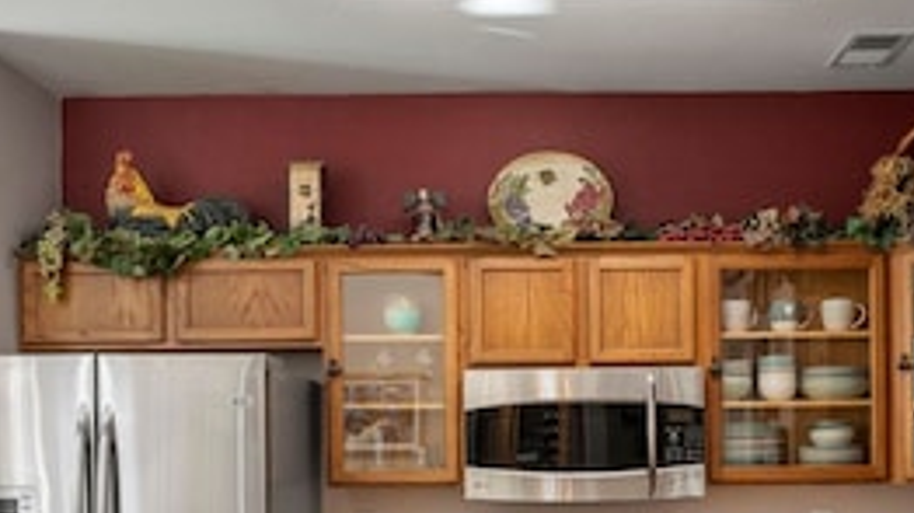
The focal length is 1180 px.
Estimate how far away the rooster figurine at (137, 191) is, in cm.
373.4
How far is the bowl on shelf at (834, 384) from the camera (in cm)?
370.7
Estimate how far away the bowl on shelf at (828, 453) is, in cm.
369.9
